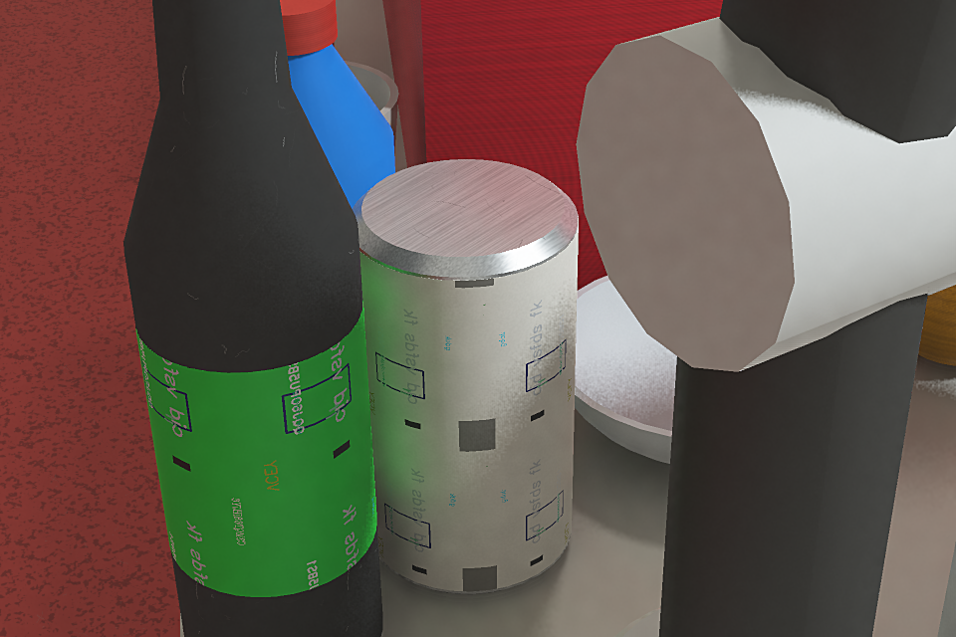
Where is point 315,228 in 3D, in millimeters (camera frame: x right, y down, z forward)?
(-40, -22, 390)

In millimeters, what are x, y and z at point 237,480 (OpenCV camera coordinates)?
(-63, 42, 414)

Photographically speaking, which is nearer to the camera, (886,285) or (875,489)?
(886,285)

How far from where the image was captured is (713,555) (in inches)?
14.06

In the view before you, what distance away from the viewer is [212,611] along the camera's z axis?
44.5cm

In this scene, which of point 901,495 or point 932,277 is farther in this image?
point 901,495

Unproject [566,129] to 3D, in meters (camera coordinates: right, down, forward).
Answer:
(0.032, -0.068, 0.572)

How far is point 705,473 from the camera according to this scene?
1.145 feet

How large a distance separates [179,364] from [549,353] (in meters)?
0.110

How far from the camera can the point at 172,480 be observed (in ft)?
1.399

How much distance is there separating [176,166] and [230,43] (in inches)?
1.34

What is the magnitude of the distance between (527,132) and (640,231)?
0.254 m

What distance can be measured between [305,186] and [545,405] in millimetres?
113

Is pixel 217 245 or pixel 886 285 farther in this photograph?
pixel 217 245

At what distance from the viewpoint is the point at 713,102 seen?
288 millimetres

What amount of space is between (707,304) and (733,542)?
69 millimetres

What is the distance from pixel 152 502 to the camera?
153.2cm

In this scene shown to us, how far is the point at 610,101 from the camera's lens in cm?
31.7

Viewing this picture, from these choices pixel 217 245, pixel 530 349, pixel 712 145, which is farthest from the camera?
pixel 530 349

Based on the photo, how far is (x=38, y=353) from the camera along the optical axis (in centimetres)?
175.2

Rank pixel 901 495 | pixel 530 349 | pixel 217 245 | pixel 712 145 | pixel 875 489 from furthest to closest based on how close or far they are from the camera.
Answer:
pixel 901 495, pixel 530 349, pixel 217 245, pixel 875 489, pixel 712 145

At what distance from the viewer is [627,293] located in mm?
333

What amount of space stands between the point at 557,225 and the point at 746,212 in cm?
15.5
